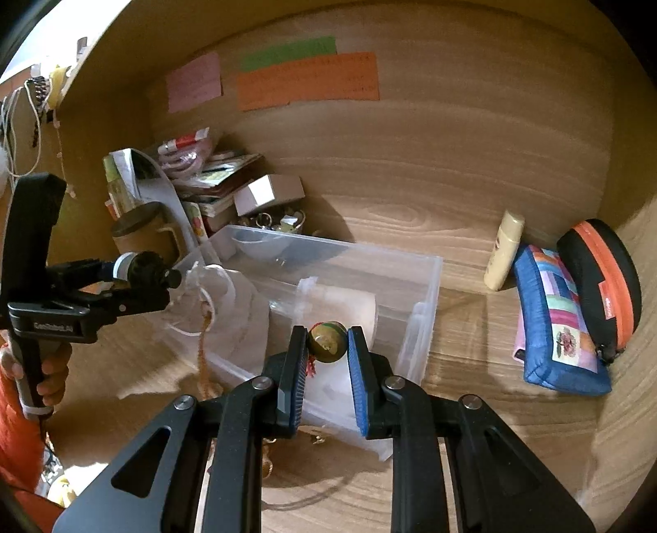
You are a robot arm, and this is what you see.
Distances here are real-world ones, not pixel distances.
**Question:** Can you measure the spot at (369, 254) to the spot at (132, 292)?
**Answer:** 20 cm

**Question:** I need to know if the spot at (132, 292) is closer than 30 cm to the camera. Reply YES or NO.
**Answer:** YES

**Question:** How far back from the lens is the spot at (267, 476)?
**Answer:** 14 cm

